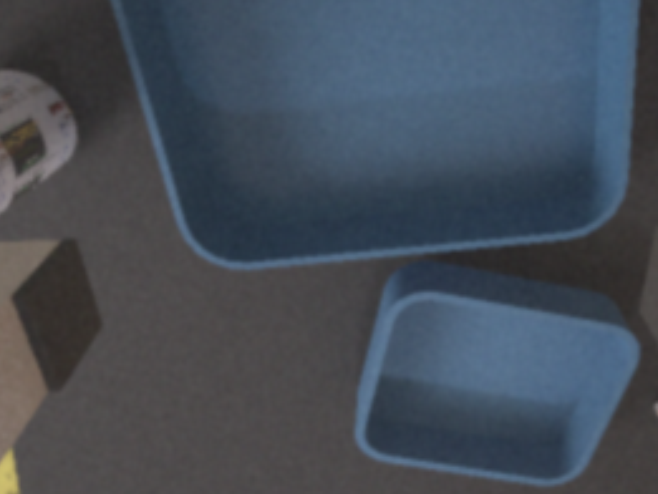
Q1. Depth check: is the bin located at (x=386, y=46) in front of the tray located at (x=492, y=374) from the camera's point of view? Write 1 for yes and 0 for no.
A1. 1

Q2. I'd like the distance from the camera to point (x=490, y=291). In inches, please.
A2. about 15.6 inches

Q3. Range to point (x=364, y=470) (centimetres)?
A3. about 52.7 centimetres

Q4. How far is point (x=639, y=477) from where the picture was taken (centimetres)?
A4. about 50.6 centimetres

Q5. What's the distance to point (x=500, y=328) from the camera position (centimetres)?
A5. about 43.7 centimetres

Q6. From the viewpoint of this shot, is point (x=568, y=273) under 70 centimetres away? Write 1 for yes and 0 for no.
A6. 1

